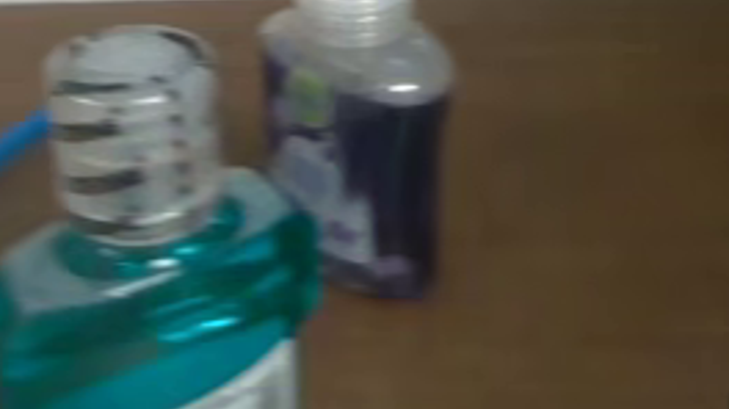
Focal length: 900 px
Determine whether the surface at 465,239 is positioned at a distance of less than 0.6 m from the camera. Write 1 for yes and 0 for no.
1
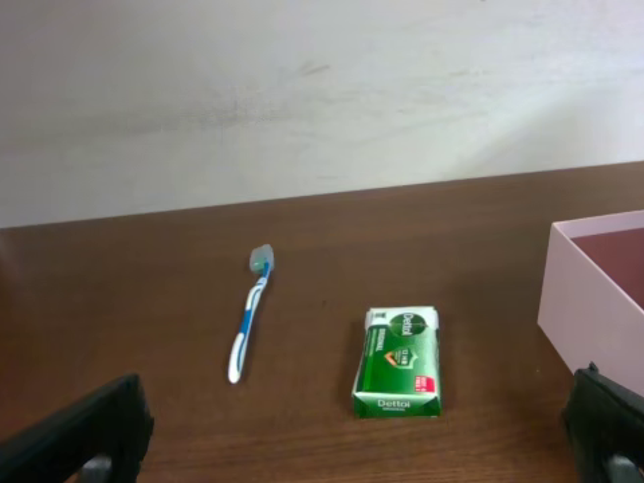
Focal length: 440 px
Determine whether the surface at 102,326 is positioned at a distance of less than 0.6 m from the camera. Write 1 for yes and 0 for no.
1
